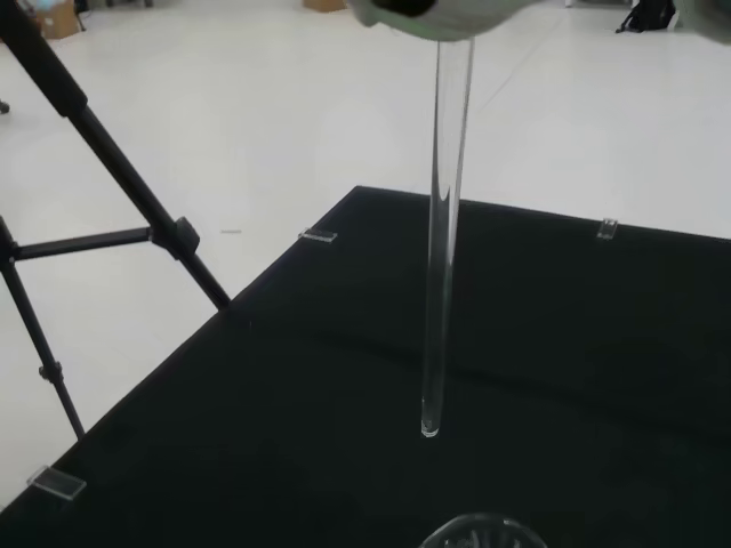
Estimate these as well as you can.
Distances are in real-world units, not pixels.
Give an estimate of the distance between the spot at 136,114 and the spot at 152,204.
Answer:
I get 265.0 cm.
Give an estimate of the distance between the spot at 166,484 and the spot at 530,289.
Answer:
I get 41.5 cm.
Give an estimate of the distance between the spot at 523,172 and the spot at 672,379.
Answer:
I get 195.0 cm.
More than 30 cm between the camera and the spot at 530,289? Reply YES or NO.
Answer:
YES
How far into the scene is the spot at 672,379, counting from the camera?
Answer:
Maybe 61.9 cm.
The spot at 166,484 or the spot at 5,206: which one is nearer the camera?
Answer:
The spot at 166,484, by the look of it.
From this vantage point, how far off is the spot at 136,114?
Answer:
It's roughly 314.5 cm from the lens.
